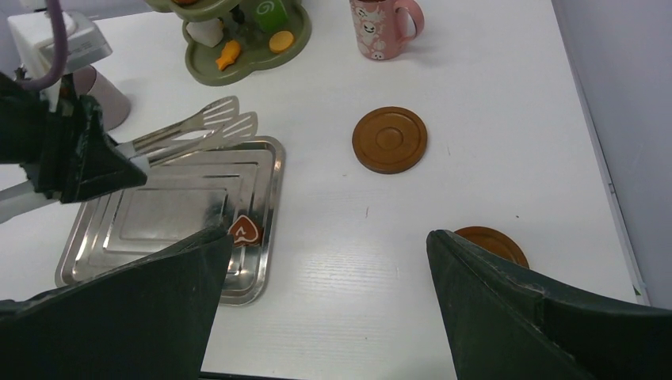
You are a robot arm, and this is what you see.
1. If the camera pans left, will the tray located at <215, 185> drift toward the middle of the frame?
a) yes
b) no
a
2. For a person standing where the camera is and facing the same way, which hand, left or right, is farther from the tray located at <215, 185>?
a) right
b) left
a
